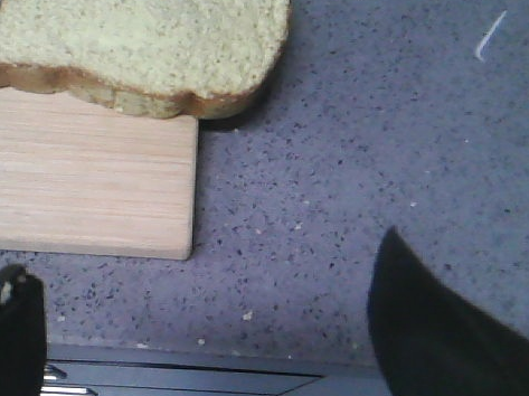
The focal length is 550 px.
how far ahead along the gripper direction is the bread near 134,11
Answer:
182 millimeters.
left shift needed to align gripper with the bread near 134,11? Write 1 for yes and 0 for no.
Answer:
1
